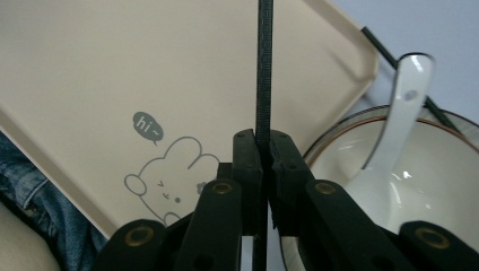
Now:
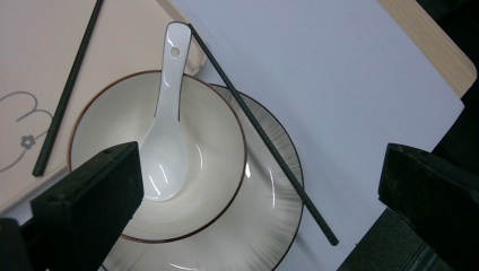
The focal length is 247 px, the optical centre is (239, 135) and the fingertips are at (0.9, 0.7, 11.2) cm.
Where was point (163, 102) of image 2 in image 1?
[381, 155]
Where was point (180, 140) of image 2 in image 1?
[388, 194]
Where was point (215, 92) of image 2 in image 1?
[454, 135]
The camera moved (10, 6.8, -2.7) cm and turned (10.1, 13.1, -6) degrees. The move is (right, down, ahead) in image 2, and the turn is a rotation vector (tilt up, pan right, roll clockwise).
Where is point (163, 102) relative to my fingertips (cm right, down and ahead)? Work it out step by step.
In image 1: (381, 155)
Lens distortion: small
With the camera's turn undone = (381, 155) rotated by (-10.1, -13.1, 6) degrees = (312, 207)
Parallax in x = 312 - 163 = 149 px
Pixels from centre = 312 - 239 = 73 px
Depth = (focal length × move right - pixels from centre × move ahead) / parallax = (247 × 10 - 73 × (-2.7)) / 149 = (2470 - (-197.1)) / 149 = 2667.1 / 149 = 17.9 cm
Right of the camera = (x - centre x) × depth / focal length = (163 - 239) × 17.9 / 247 = -5.5 cm
Down from the camera = (y - centre y) × depth / focal length = (102 - 135) × 17.9 / 247 = -2.4 cm
Offset = (right, down, depth) - fingertips = (-5.5, -2.4, 17.9) - (0.9, 0.7, 11.2) = (-6.4, -3.1, 6.7) cm
If I closed now, would that point be between the fingertips? no
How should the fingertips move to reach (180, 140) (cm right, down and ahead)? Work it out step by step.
In image 1: (388, 194)
Lens distortion: small
With the camera's turn undone = (388, 194) rotated by (-10.1, -13.1, 6) degrees = (317, 246)
Parallax in x = 317 - 180 = 137 px
Pixels from centre = 317 - 239 = 78 px
Depth = (focal length × move right - pixels from centre × move ahead) / parallax = (247 × 10 - 78 × (-2.7)) / 137 = (2470 - (-210.6)) / 137 = 2680.6 / 137 = 19.6 cm
Right of the camera = (x - centre x) × depth / focal length = (180 - 239) × 19.6 / 247 = -4.7 cm
Down from the camera = (y - centre y) × depth / focal length = (140 - 135) × 19.6 / 247 = 0.4 cm
Offset = (right, down, depth) - fingertips = (-4.7, 0.4, 19.6) - (0.9, 0.7, 11.2) = (-5.6, -0.3, 8.4) cm
If I closed now, would that point be between the fingertips? no
